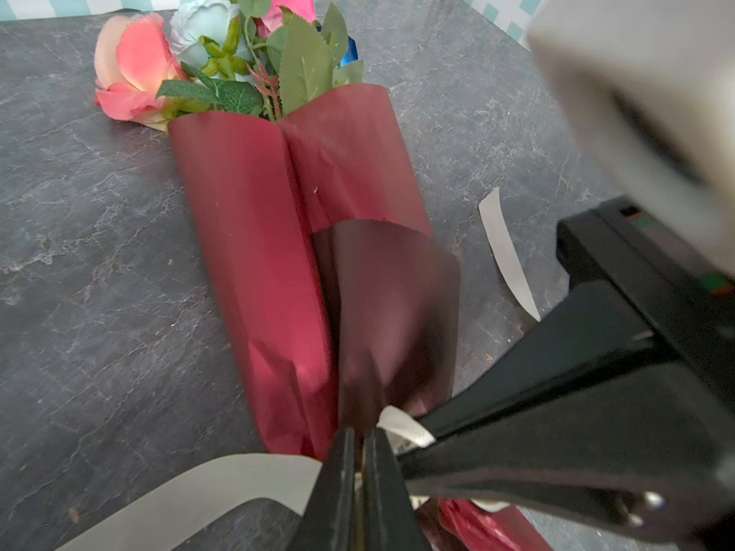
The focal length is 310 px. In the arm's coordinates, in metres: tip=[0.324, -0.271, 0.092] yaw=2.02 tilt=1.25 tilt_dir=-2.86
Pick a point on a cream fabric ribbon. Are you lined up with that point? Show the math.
Cream fabric ribbon: at (155, 524)
Where the gripper would land, going straight down: (280, 493)
Offset right in the picture ≈ -0.047 m
Offset up in the picture ≈ -0.011 m
Picture right, in the arm's axes = (cos(yaw), sin(yaw)) = (cos(2.02), sin(2.02)) = (-0.434, 0.901)
Picture up, in the arm's axes = (-sin(yaw), cos(yaw)) = (-0.901, -0.434)
Move = offset right × picture right + offset up × picture up = -0.047 × (-0.434, 0.901) + (-0.011) × (-0.901, -0.434) = (0.030, -0.038) m
Target = tip + move = (0.324, -0.271) + (0.030, -0.038) = (0.354, -0.309) m
Distance to move = √(0.030² + (-0.038)²) = 0.048 m
Lined up (within 0.02 m)? 0.048 ≥ 0.02, so no
